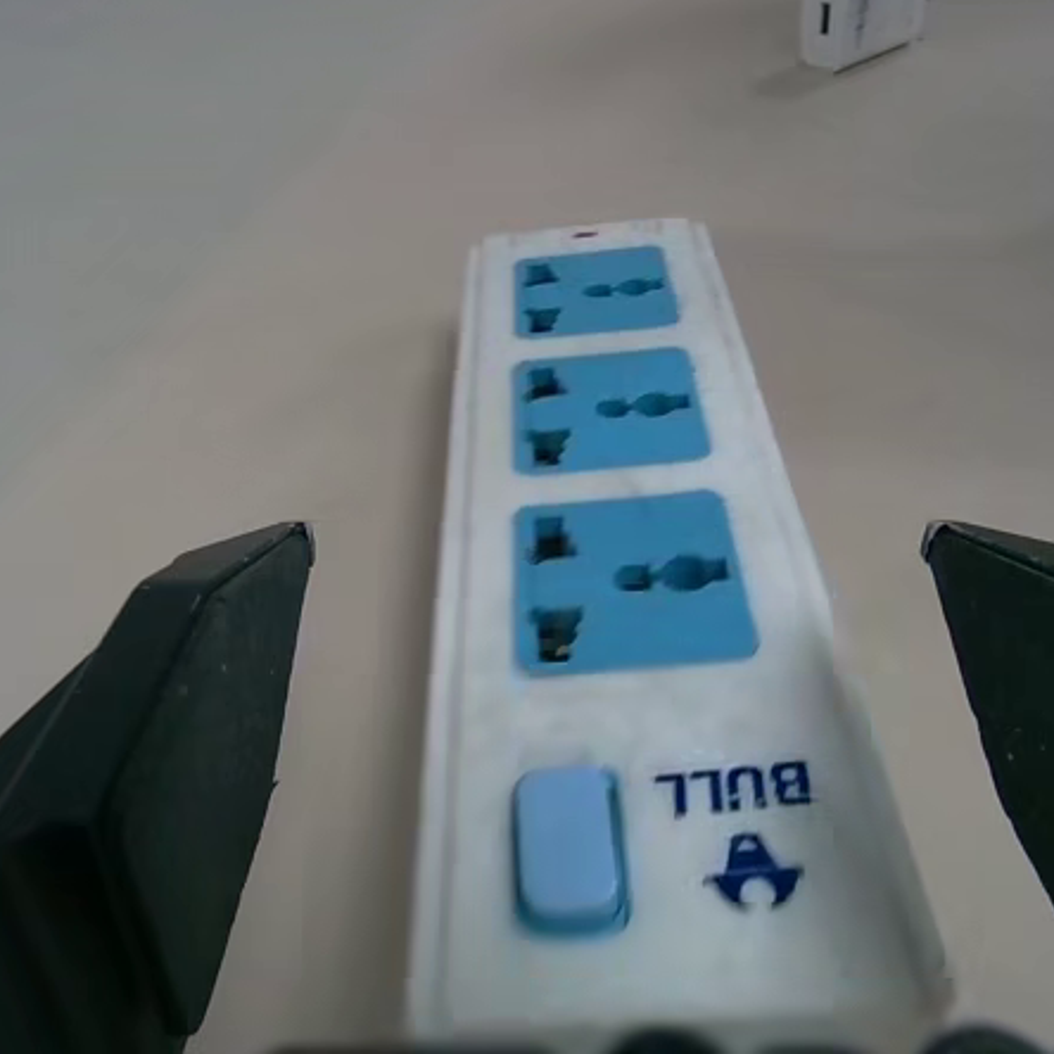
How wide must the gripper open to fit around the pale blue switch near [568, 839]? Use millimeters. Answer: About 12 mm.
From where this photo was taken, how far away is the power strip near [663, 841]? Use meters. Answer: About 0.101 m.
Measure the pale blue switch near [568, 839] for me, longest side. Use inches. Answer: About 0.7 in.
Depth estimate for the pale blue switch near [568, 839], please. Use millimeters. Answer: About 100 mm.
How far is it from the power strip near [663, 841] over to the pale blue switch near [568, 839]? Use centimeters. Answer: About 1.0 cm.
